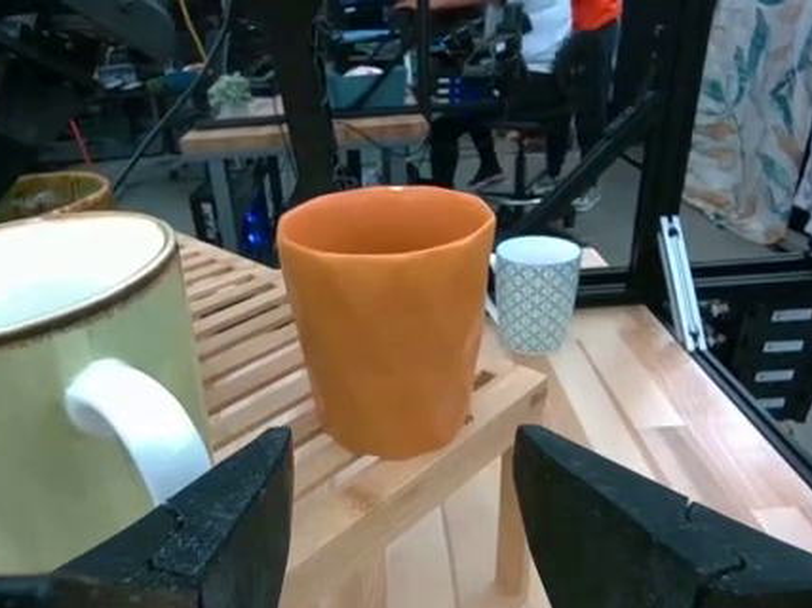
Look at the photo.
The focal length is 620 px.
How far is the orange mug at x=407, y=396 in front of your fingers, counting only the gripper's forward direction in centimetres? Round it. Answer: Roughly 13 centimetres
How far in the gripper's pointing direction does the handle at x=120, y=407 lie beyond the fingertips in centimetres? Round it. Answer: Roughly 3 centimetres
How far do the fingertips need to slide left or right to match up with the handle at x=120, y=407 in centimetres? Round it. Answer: 6 centimetres left
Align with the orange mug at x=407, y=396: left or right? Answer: Right
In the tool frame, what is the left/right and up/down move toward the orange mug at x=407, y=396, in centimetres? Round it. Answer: 1 centimetre right, 5 centimetres down
